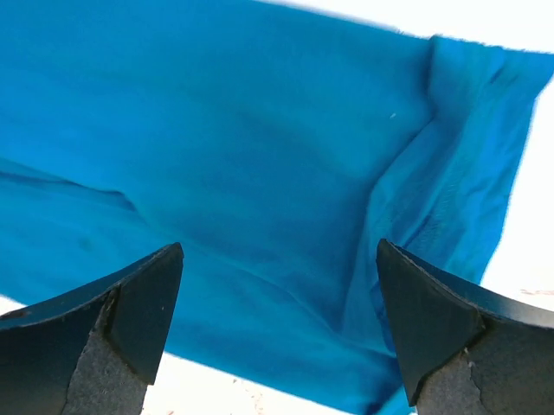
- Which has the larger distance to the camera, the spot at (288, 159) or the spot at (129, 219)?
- the spot at (129, 219)
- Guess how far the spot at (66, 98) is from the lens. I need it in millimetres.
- 186 millimetres
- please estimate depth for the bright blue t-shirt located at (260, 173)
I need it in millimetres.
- 172 millimetres
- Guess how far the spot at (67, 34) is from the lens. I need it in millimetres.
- 174 millimetres
